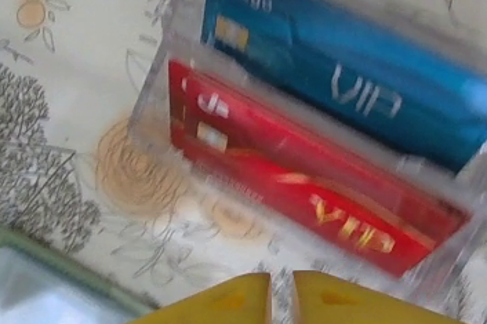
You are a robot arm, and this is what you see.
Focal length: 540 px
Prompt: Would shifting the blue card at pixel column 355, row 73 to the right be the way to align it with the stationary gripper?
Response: Nope.

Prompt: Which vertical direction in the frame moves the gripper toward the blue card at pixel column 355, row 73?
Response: up

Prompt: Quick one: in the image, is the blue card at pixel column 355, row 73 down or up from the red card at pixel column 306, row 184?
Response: up

